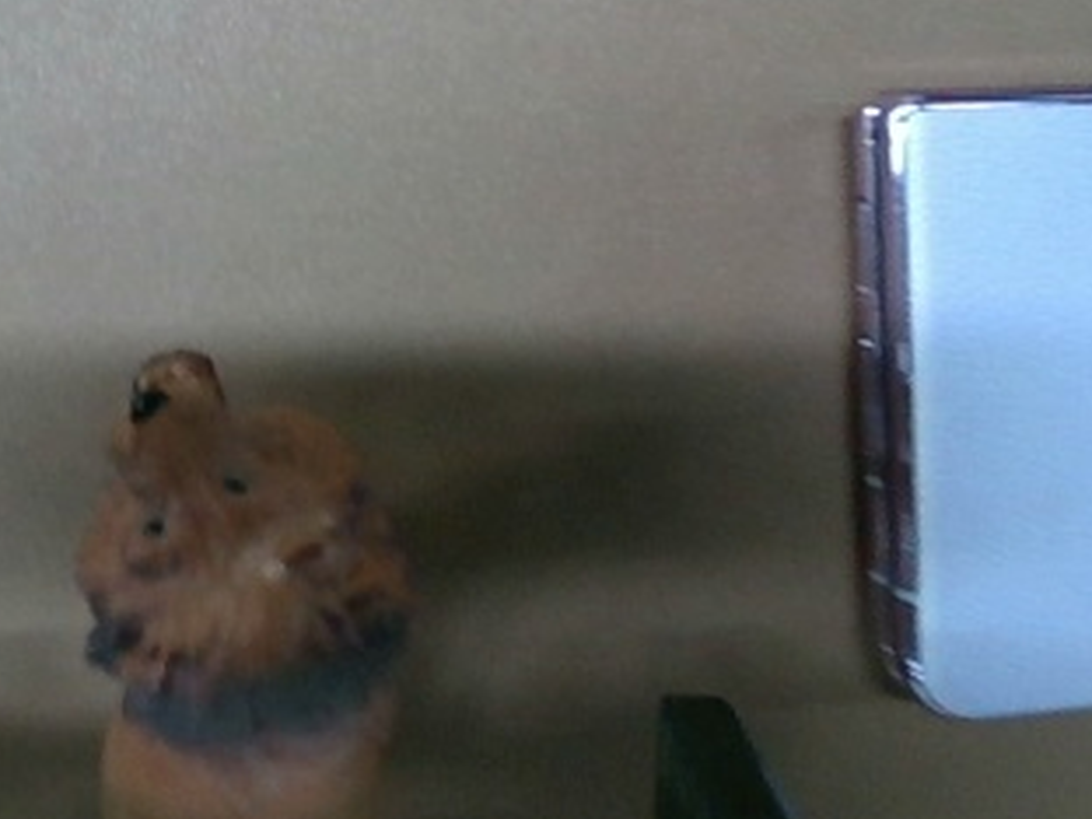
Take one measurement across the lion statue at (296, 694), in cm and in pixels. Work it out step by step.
Actual size ≈ 2.9 cm
Endpoints: (117, 694), (397, 694)
Size in pixels = 397 - 117 = 280 px
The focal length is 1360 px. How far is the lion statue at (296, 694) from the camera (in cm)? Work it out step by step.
Distance from the camera = focal length × actual size / size in pixels = 1360 × 2.9 / 280 = 14.1 cm
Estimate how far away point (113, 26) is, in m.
0.188
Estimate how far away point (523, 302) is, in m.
0.194
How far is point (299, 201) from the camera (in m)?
0.191
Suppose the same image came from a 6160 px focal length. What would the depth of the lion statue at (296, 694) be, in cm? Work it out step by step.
Distance from the camera = focal length × actual size / size in pixels = 6160 × 2.9 / 280 = 63.8 cm
